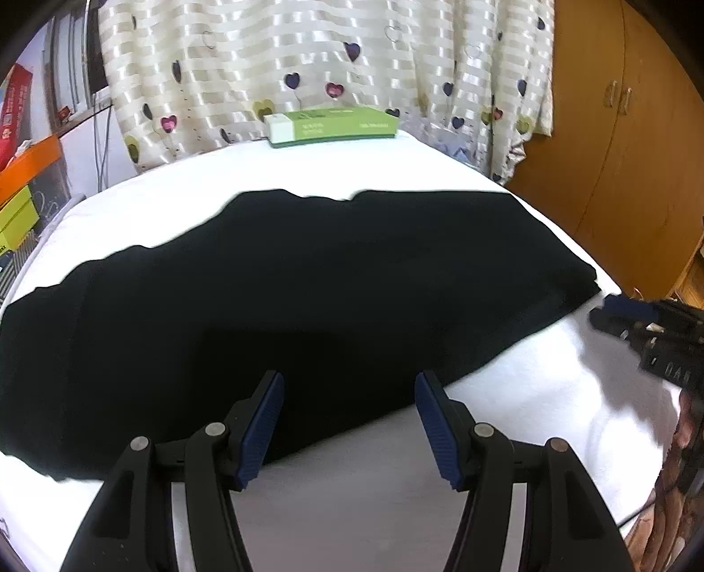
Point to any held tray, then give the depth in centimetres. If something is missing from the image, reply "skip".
skip
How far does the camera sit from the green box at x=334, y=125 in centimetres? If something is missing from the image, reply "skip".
~42.3 cm
